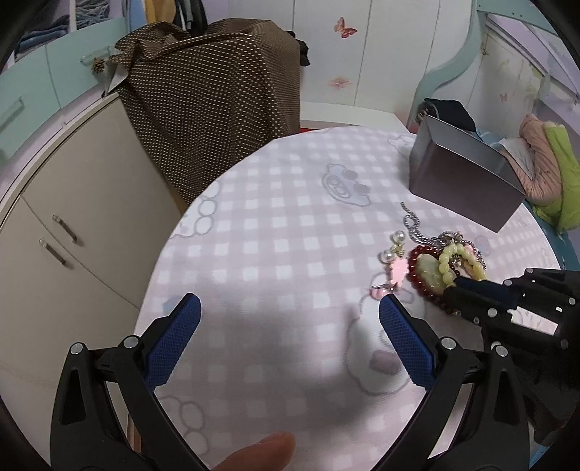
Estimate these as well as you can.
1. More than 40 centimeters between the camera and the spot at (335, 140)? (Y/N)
N
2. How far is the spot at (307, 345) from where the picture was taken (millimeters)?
Around 130 millimeters
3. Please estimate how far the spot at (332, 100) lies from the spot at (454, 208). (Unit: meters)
Around 1.211 meters
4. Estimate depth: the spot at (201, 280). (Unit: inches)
Around 6.1 inches
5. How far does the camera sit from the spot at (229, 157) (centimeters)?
Around 62.4 centimeters
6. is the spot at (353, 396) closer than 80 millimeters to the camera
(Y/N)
N
